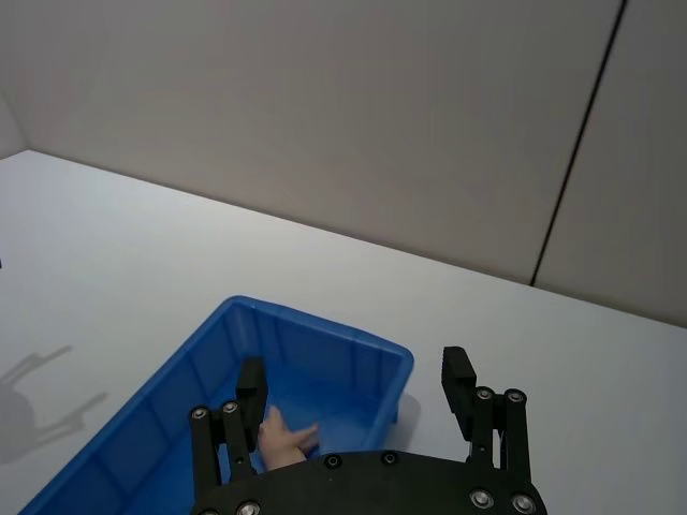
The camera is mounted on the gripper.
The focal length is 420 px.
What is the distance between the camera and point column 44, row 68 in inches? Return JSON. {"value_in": 26.2}
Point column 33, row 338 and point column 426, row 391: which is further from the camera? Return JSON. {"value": "point column 33, row 338"}
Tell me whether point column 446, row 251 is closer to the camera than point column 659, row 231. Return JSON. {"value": false}
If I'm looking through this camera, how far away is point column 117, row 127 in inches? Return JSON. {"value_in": 26.2}
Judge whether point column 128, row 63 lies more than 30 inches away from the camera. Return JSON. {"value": false}
